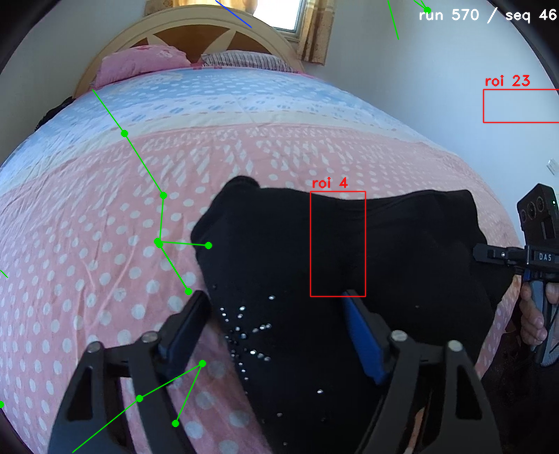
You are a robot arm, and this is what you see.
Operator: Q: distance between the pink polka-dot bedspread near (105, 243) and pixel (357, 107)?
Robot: 79.0 cm
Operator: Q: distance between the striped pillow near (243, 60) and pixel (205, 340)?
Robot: 154.7 cm
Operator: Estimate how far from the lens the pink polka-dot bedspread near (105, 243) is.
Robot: 13.2 cm
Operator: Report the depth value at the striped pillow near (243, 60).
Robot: 103.2 cm
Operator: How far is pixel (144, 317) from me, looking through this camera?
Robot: 10.4 cm
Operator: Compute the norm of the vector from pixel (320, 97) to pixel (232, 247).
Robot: 68.9 cm
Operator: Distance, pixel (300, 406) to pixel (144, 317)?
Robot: 9.8 cm
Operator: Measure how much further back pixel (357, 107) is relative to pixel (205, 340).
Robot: 50.3 cm
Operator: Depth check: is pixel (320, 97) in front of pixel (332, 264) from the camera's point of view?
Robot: no
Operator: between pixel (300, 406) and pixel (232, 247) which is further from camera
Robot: pixel (232, 247)
